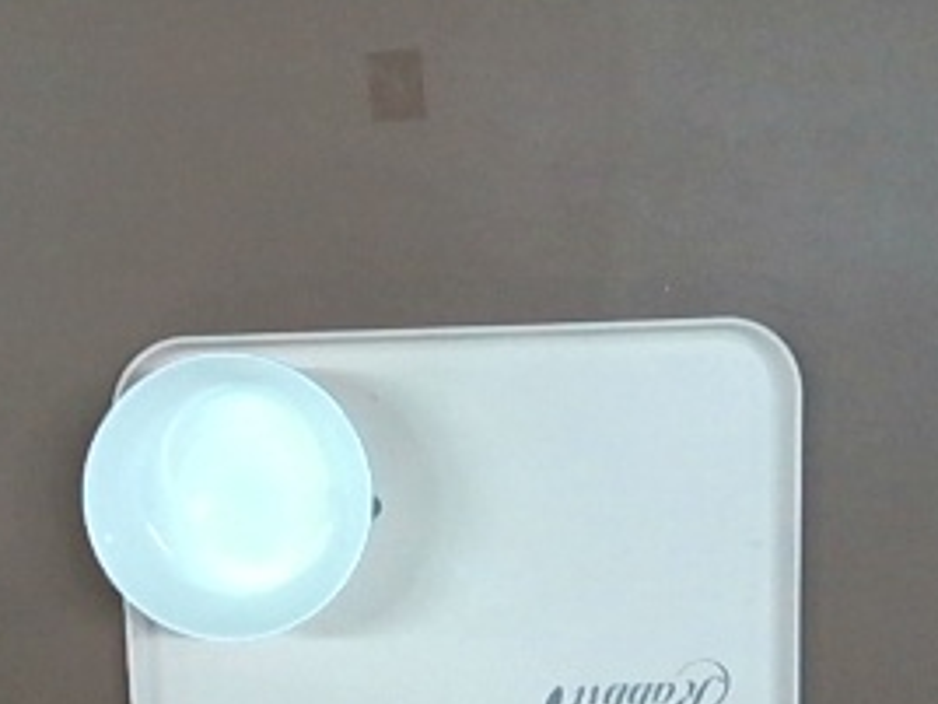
Looking at the bowl at (x=225, y=495), how wide is it? Round it.

Roughly 12 cm

What's the z-distance of the bowl at (x=225, y=495) from the camera? Round it.

Roughly 59 cm

Let me check the distance from the bowl at (x=225, y=495) to the tray at (x=628, y=558). Round it.

Roughly 18 cm

